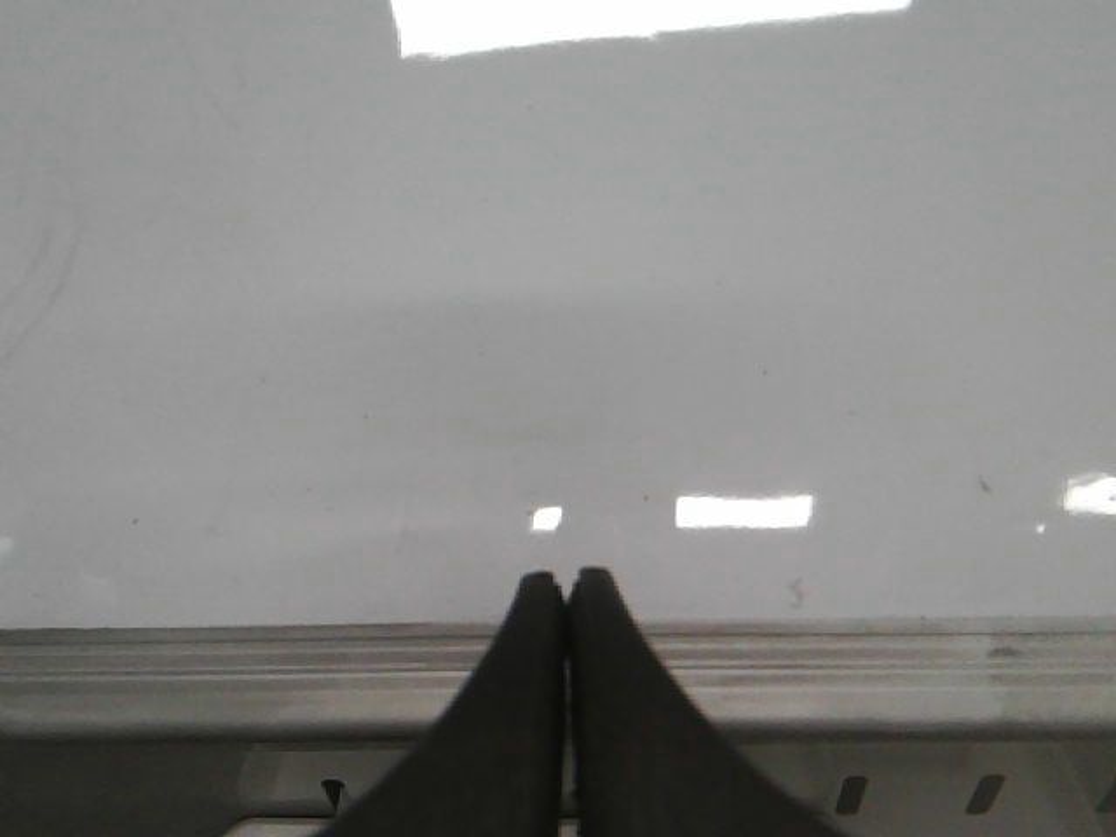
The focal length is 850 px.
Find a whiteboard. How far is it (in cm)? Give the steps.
Position in the image: (525, 314)
Endpoints: (558, 49), (558, 572)
Size in the image = 572 - 49 = 523 px
Real size ~ 10.4 cm
Distance = focal length * real size / size in the image = 850 * 10.4 / 523 = 16.9 cm
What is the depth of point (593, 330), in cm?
16.8
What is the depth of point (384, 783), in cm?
6.8
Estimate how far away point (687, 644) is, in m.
0.16
